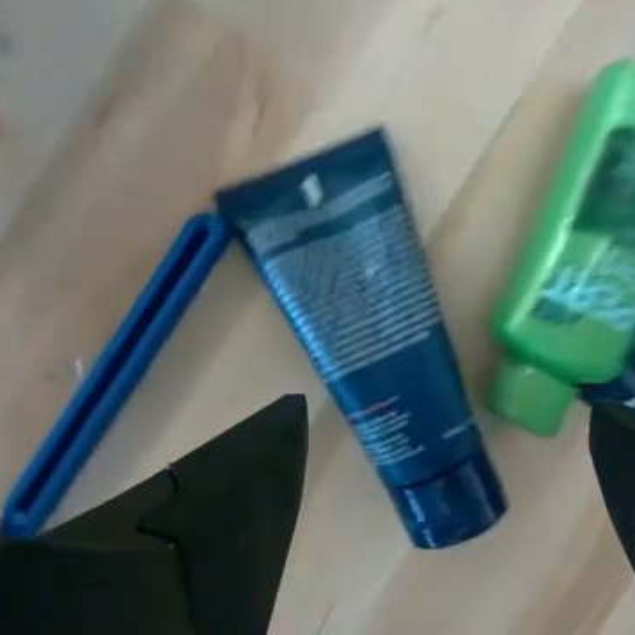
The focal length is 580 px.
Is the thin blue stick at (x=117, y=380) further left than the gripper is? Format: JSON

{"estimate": true}

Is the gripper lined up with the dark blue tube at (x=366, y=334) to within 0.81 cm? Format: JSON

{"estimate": false}

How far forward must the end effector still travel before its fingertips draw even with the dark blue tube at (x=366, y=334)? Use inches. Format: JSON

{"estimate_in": 1.2}

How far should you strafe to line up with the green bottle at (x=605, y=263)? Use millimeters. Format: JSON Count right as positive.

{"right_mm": 42}

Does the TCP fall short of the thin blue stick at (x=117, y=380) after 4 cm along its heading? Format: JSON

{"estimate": false}

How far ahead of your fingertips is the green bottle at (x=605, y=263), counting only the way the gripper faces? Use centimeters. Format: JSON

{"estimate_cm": 4.4}

